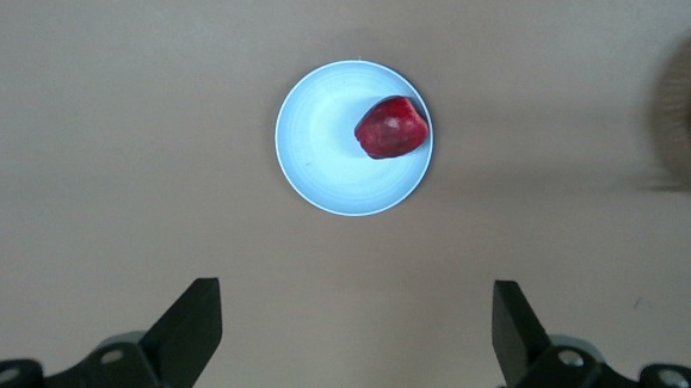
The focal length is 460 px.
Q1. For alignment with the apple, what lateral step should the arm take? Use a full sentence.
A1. The sideways correction needed to align the end effector with the apple is 16 mm right.

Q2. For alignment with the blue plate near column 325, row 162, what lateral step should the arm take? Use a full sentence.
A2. The horizontal offset in the image from the tool tip to the blue plate is 69 mm left.

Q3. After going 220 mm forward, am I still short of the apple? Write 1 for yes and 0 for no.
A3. 1

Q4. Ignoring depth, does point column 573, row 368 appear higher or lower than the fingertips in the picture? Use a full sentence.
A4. In the picture, point column 573, row 368 appears lower than the fingertips.

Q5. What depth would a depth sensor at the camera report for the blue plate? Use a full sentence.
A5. In camera coordinates, the blue plate has a depth of 604 mm.

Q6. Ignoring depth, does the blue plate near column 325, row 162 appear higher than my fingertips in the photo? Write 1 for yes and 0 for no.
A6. 1.

